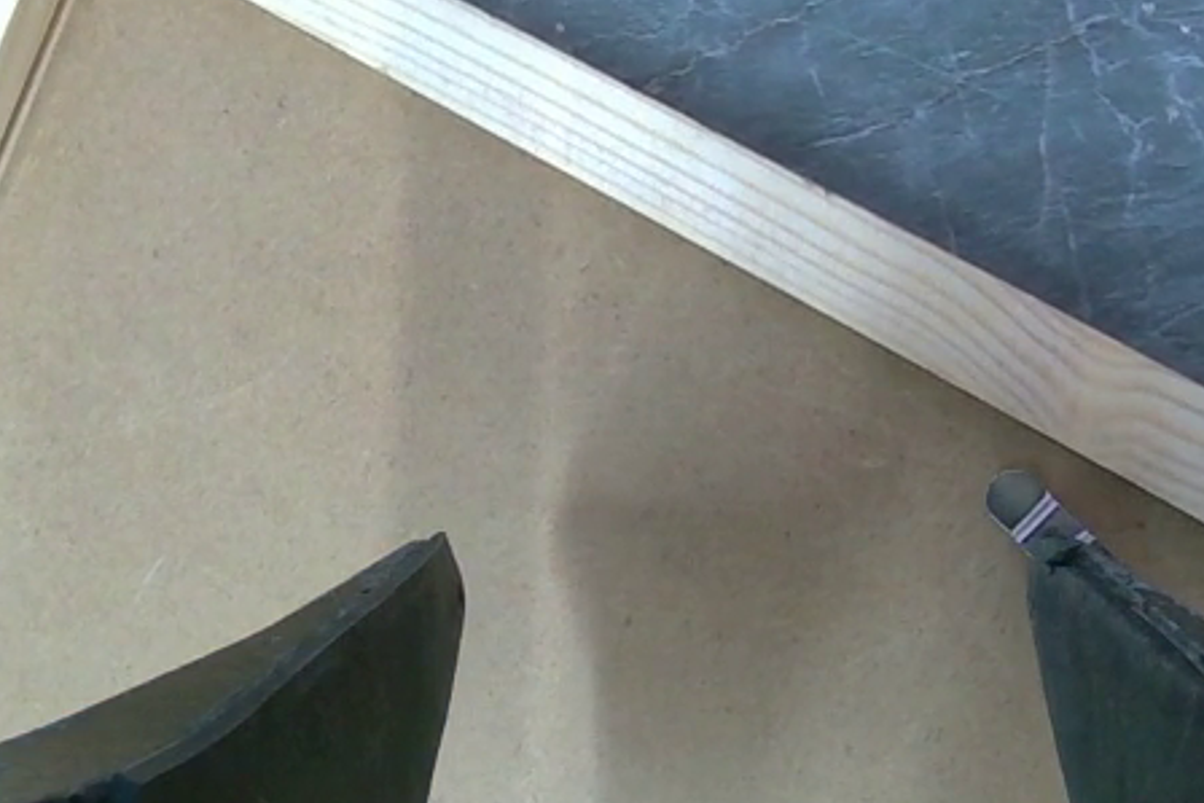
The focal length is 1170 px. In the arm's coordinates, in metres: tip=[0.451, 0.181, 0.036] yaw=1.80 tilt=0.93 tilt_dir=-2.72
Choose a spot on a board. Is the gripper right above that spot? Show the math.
Board: at (425, 323)
Spot straight below the gripper: (782, 550)
Offset right in the image ≈ -0.057 m
Offset up in the image ≈ 0.036 m
Image right, in the arm's axes = (cos(yaw), sin(yaw)) = (cos(1.80), sin(1.80)) = (-0.227, 0.974)
Image up, in the arm's axes = (-sin(yaw), cos(yaw)) = (-0.974, -0.227)
Move = offset right · image right + offset up · image up = -0.057 · (-0.227, 0.974) + 0.036 · (-0.974, -0.227) = (-0.022, -0.064) m
New position = tip + move = (0.451, 0.181) + (-0.022, -0.064) = (0.429, 0.117) m
Distance to move = √((-0.022)² + (-0.064)²) = 0.068 m
Lined up (within 0.02 m)? 0.068 ≥ 0.02, so no
